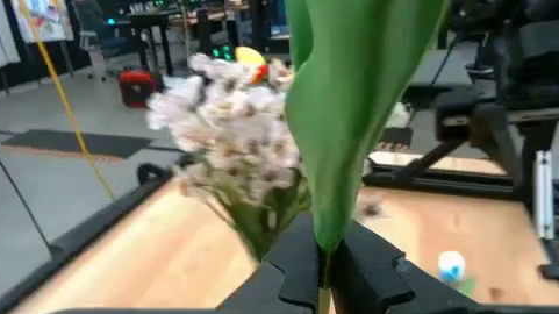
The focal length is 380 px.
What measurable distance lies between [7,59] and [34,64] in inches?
15.79

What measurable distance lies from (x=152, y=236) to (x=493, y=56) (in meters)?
0.605

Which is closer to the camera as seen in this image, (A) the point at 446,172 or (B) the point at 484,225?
(B) the point at 484,225

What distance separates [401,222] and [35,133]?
14.711 ft

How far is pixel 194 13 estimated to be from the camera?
14.795 ft

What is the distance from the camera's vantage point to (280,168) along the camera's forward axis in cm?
25.4

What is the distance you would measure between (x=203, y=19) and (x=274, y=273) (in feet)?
15.813

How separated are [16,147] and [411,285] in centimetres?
461.7

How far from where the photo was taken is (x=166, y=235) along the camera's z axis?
69.5 centimetres

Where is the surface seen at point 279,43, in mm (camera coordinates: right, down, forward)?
(1, -438, 1469)

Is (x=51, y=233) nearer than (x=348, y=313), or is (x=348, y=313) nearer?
(x=348, y=313)

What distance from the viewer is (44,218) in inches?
102.19

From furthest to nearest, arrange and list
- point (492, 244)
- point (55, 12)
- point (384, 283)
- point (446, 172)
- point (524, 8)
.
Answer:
point (55, 12) → point (446, 172) → point (492, 244) → point (524, 8) → point (384, 283)

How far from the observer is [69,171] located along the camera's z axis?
10.764ft

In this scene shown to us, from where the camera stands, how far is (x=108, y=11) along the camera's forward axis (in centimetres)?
484.8

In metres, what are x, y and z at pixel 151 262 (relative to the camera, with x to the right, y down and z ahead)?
(-0.213, 0.176, 0.626)

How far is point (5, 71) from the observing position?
500.9cm

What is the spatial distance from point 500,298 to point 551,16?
0.362 m

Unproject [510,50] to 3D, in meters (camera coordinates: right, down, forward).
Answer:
(0.232, -0.107, 0.375)

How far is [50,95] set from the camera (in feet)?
17.315

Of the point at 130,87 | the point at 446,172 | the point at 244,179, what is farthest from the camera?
the point at 130,87

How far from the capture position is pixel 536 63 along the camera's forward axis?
0.343m

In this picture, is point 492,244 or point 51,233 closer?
point 492,244
